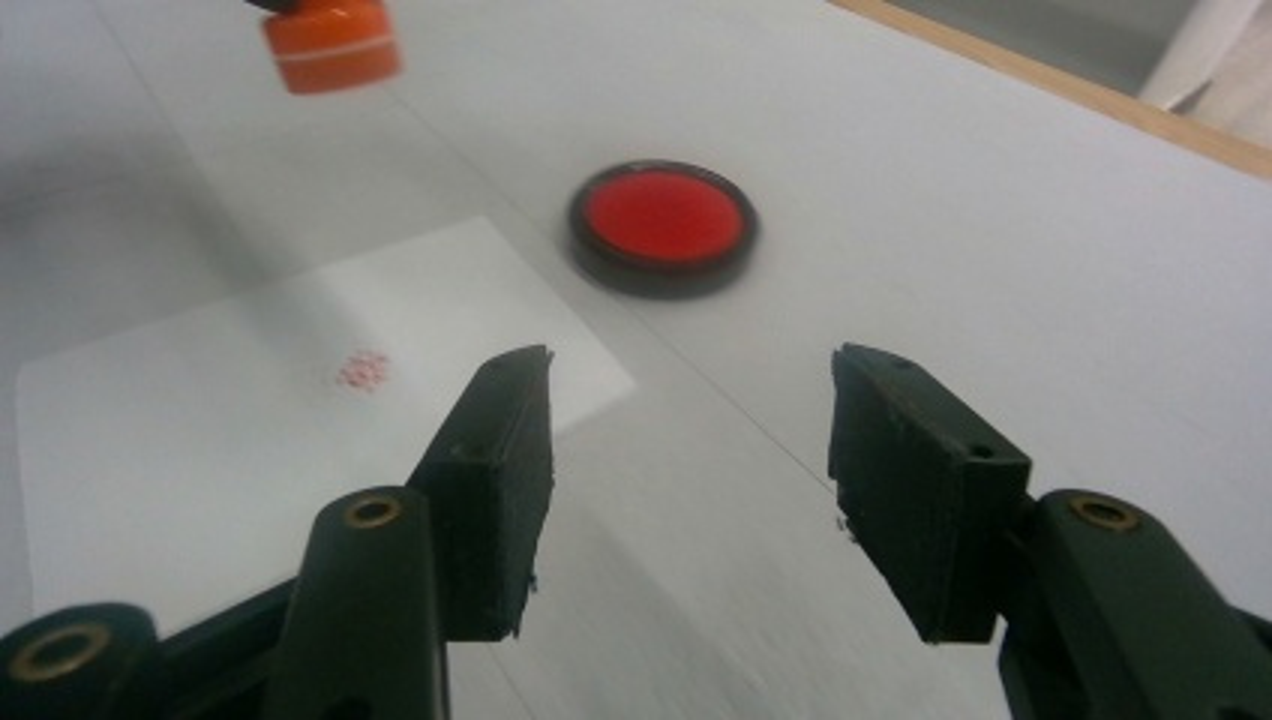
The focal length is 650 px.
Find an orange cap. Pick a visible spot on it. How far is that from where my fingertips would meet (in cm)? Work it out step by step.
Where the fingertips would meet: pixel (686, 397), depth ~ 11.2 cm
Orange cap: pixel (334, 46), depth ~ 13.3 cm
Forward = object depth - fingertip depth = 13.3 - 11.2 = 2.1 cm
Right of the fingertips ~ -7.1 cm
Down from the fingertips ~ -7.1 cm
Distance = sqrt(forward**2 + right**2 + down**2) = sqrt(2.1**2 + (-7.1)**2 + (-7.1)**2) = 10.3 cm
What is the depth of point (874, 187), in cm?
27.7
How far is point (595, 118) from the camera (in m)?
0.303
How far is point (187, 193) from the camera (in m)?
0.247
